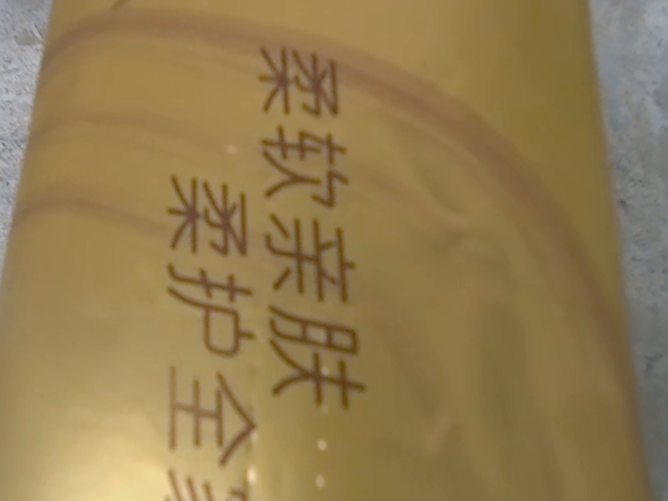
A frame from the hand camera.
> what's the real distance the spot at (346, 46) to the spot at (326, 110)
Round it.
0.01 m
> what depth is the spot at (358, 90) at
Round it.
0.07 m
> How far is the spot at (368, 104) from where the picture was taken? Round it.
0.07 m
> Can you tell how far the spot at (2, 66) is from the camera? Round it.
0.16 m
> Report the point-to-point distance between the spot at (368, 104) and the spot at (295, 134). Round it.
0.01 m
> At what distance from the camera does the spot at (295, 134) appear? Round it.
0.07 m
